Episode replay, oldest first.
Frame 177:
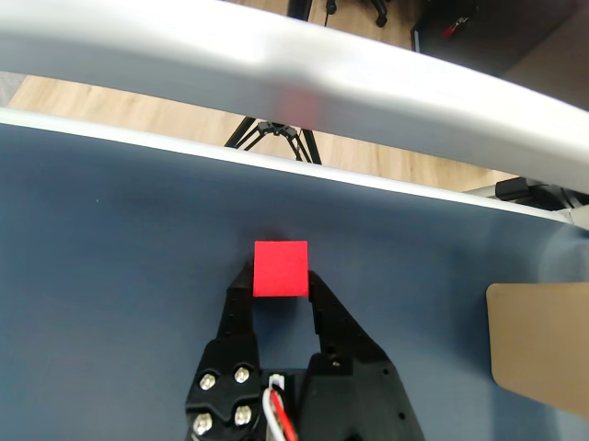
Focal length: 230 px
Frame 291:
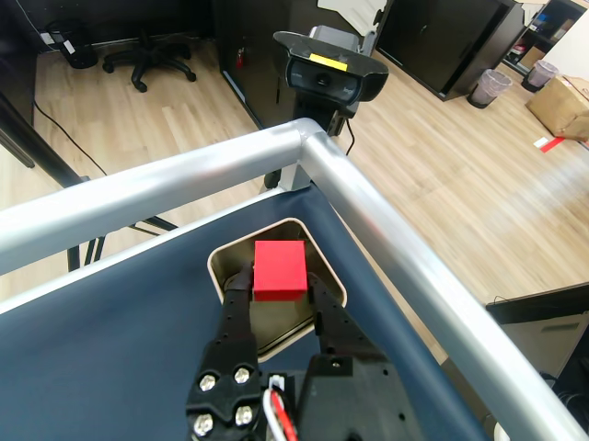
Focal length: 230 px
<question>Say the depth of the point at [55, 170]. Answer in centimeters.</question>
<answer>42.0 centimetres</answer>
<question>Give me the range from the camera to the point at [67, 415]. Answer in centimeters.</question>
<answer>17.7 centimetres</answer>
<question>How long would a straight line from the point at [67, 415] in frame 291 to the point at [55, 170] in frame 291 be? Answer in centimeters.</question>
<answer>43.6 centimetres</answer>
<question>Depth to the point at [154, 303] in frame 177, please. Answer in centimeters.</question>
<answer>14.8 centimetres</answer>
